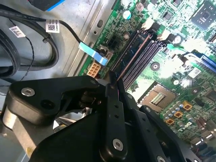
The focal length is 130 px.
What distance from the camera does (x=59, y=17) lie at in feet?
0.505

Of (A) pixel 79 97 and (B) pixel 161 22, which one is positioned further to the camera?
(B) pixel 161 22

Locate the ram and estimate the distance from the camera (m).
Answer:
(131, 57), 0.157 m

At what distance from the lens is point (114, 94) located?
4.36 inches

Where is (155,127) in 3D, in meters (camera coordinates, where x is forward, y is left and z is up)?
(0.099, -0.036, -0.035)

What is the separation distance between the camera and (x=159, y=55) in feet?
0.531

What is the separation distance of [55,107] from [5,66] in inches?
6.42

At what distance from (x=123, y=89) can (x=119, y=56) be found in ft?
0.152

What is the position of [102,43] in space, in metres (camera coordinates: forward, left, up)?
(0.154, 0.006, 0.043)

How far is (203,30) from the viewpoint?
14.6 centimetres

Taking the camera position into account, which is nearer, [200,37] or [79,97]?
[79,97]

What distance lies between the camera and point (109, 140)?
0.201ft

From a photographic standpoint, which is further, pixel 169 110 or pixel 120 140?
pixel 169 110

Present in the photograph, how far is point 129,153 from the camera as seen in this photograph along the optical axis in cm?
6.6

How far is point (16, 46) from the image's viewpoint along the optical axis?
0.565 ft

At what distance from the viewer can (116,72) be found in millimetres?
166

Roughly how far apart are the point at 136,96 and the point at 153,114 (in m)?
0.085

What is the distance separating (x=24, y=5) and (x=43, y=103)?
134 mm

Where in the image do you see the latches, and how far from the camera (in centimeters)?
[148, 24], 12.8 centimeters
